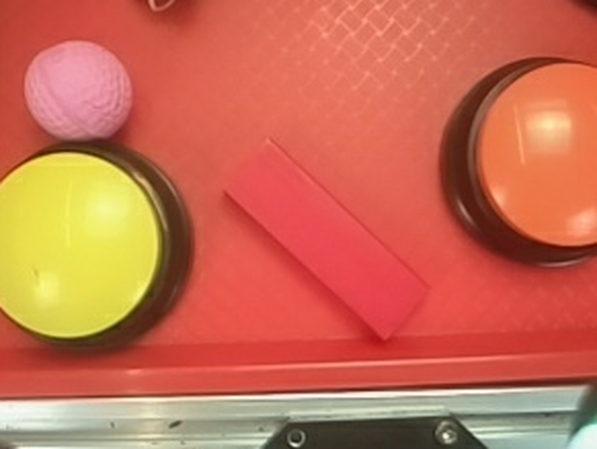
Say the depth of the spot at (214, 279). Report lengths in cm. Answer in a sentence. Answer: The distance between the lens and the spot at (214, 279) is 29.7 centimeters.
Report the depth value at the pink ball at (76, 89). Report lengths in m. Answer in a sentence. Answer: From the viewpoint of this photo, the pink ball at (76, 89) is 0.264 meters away.
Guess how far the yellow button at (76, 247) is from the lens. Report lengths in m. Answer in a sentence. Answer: The range from the camera to the yellow button at (76, 247) is 0.258 meters.
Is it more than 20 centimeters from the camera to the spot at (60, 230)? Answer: Yes.
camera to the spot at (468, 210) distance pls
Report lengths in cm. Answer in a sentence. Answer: From the viewpoint of this photo, the spot at (468, 210) is 28.6 centimeters away.
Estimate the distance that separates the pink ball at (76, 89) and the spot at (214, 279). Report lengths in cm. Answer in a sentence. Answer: The Euclidean distance from the pink ball at (76, 89) to the spot at (214, 279) measures 9.7 centimeters.
